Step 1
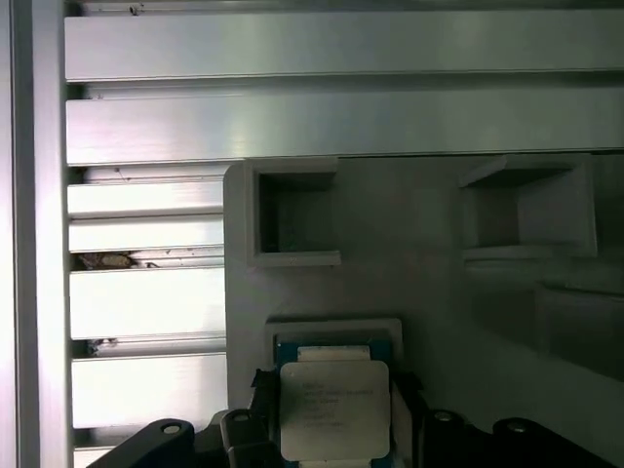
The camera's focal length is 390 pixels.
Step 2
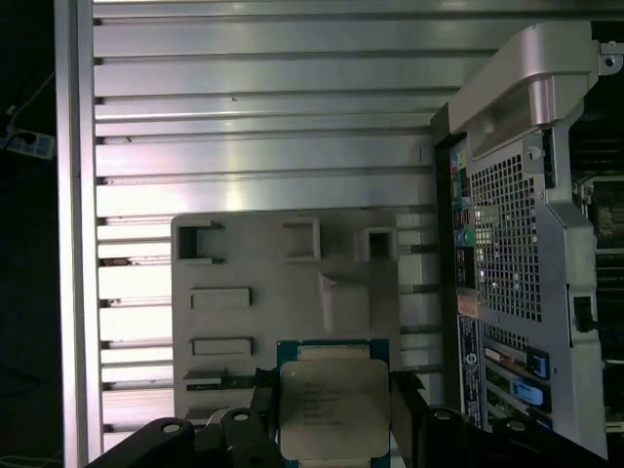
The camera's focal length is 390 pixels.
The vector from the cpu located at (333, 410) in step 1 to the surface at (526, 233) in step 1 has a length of 11.3 centimeters.
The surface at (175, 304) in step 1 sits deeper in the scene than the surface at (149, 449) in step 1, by 8.5 centimeters.
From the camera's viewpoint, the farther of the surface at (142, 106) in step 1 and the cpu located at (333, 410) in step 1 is the surface at (142, 106) in step 1.
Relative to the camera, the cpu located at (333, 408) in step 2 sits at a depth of 14.3 centimeters.
